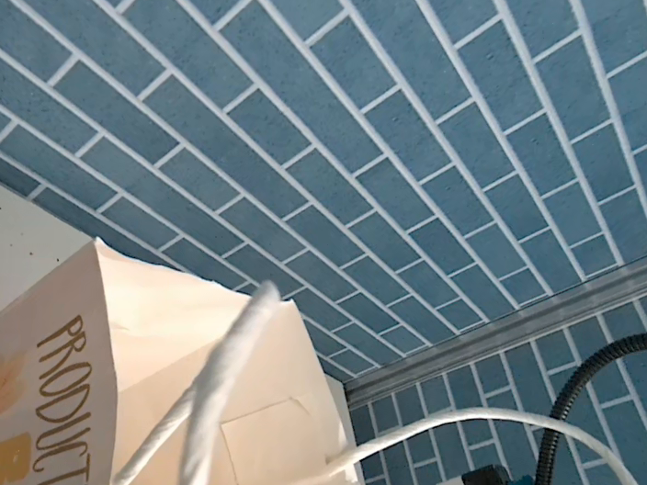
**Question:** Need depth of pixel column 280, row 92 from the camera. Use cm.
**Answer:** 57.7 cm

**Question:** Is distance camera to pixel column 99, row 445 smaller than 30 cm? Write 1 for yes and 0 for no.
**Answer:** 1

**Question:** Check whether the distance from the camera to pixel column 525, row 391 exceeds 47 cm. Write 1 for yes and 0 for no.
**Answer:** 1

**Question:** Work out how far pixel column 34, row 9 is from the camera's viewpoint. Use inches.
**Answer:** 18.0 in

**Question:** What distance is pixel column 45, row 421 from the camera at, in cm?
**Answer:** 13.2 cm

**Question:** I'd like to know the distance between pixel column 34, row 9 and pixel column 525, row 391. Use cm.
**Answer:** 79.1 cm

